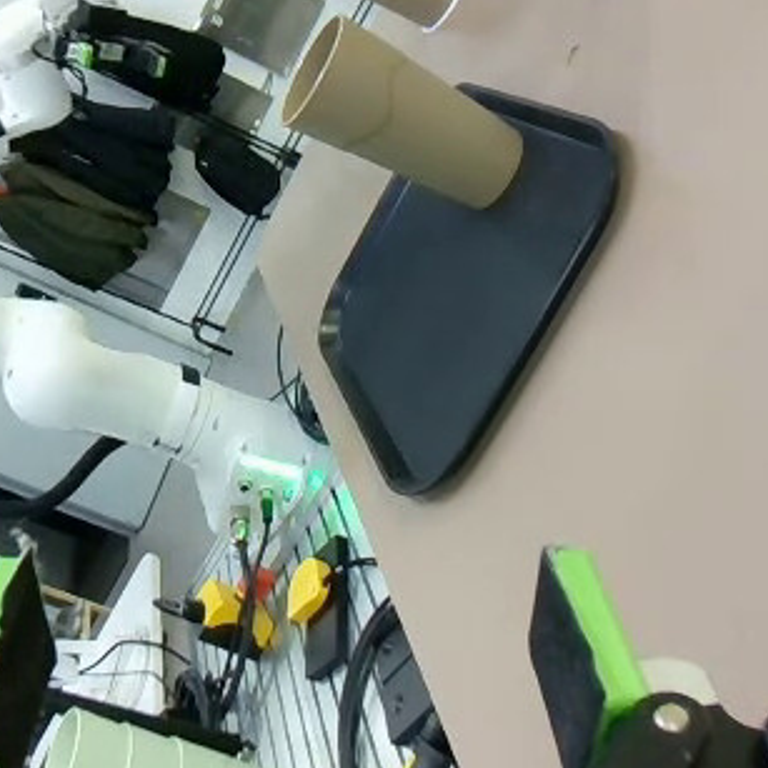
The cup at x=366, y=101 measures 70 millimetres across.
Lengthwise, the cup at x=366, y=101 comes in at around 171 millimetres.
